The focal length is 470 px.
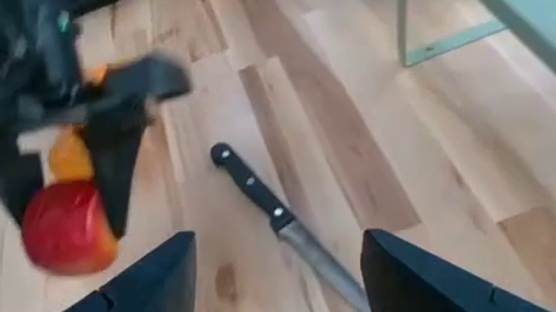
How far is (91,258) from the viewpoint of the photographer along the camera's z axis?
0.262m

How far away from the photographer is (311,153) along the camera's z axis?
40.8 cm

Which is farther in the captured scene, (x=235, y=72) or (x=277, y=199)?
(x=235, y=72)

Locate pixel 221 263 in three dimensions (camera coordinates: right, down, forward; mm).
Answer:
(-45, 85, 362)

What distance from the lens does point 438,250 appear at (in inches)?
13.20

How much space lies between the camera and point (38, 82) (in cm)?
25.4

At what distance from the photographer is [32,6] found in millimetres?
256

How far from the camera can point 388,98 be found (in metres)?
0.426

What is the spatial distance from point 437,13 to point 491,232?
0.240 metres

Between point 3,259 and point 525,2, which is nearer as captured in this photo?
point 525,2

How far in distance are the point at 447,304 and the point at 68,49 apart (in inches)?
10.36

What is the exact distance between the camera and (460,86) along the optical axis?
41.7 centimetres

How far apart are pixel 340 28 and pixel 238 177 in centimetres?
20.5

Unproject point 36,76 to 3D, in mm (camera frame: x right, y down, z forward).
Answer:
(-136, -45, 253)

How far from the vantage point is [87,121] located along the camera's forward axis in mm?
254

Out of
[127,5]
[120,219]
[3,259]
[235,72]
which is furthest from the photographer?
[127,5]

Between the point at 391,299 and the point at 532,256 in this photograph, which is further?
the point at 532,256

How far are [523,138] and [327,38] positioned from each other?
0.210 metres

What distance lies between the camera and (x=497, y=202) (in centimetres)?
34.8

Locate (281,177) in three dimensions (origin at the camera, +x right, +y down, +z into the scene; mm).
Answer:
(2, 19, 399)

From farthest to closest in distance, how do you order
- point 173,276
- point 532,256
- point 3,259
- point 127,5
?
point 127,5 → point 3,259 → point 532,256 → point 173,276

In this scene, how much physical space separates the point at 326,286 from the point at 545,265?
0.143m

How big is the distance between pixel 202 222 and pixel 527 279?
9.42 inches
